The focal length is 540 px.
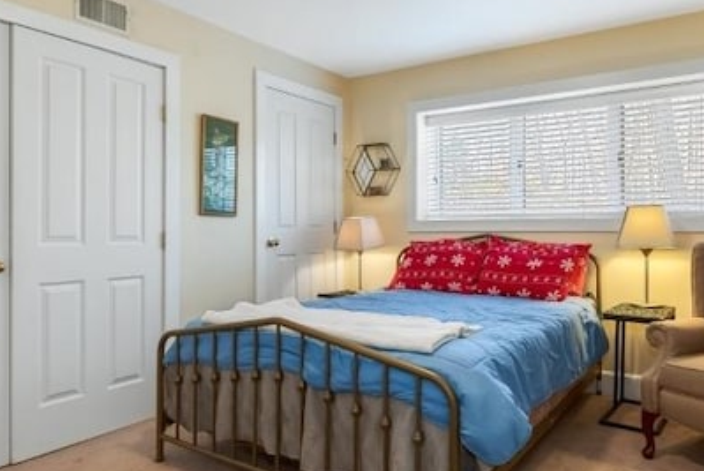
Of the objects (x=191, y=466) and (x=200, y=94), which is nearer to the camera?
(x=191, y=466)

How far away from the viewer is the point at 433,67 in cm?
432

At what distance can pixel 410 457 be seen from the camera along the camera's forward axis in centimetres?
181

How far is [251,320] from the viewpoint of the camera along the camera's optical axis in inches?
91.8

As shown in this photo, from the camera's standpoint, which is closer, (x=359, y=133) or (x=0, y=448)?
(x=0, y=448)

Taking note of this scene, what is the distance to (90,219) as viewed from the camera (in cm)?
302

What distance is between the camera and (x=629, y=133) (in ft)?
11.4

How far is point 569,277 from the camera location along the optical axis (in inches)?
129

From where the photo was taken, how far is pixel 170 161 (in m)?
3.36

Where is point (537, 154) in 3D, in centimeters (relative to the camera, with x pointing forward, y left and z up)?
(386, -136, 59)

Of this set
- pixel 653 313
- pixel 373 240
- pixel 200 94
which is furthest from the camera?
pixel 373 240

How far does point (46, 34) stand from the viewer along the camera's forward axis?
282 cm

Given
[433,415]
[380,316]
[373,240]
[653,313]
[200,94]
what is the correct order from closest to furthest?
[433,415]
[380,316]
[653,313]
[200,94]
[373,240]

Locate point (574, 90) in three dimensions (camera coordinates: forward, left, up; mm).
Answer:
(3623, -1537, 995)

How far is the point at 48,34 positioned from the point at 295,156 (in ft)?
5.96

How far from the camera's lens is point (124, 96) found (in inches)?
124

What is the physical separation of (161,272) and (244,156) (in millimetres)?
985

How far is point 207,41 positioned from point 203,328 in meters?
2.02

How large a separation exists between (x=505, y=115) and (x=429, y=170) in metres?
0.76

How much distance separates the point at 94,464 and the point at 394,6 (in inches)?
115

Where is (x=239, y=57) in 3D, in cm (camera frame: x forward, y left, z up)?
(379, 75, 121)

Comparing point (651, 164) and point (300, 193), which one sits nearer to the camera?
point (651, 164)

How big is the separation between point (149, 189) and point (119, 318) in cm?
75
